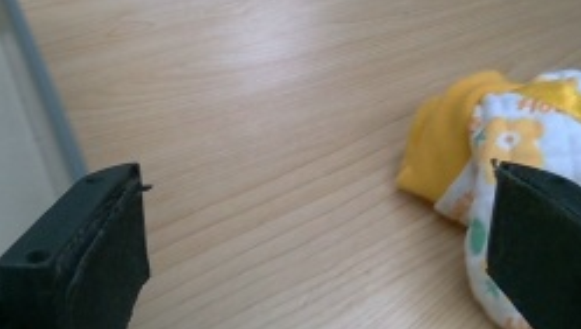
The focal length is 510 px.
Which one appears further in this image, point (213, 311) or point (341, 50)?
point (341, 50)

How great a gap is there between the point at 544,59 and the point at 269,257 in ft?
0.835

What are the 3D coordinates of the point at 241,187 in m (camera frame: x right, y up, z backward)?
(-0.025, -0.012, -0.253)

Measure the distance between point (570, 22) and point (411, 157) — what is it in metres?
0.237

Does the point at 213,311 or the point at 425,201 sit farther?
the point at 425,201

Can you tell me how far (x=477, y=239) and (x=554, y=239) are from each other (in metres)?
0.122

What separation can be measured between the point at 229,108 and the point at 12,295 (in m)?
0.232

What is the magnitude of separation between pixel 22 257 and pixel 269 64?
269 mm

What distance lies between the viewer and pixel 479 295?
210 millimetres

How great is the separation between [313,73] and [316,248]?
12.8 cm

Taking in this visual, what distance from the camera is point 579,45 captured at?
14.80 inches

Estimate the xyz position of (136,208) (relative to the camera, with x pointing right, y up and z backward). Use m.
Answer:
(-0.028, -0.008, -0.092)

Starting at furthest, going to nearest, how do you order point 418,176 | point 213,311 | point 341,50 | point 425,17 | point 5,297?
point 425,17 > point 341,50 > point 418,176 > point 213,311 > point 5,297

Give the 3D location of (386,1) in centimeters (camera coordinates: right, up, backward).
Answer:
(7.2, 12.4, -38.8)

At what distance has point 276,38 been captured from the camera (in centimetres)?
33.9

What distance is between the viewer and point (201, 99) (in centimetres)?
29.2

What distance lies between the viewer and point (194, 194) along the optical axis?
0.809ft

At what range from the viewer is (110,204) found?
83 mm

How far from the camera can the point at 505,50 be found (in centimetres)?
36.1

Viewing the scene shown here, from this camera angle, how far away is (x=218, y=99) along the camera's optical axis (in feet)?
0.965

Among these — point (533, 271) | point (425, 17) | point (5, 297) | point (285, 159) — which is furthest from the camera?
point (425, 17)

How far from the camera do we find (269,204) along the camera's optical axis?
0.249m

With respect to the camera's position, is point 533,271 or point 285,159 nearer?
point 533,271
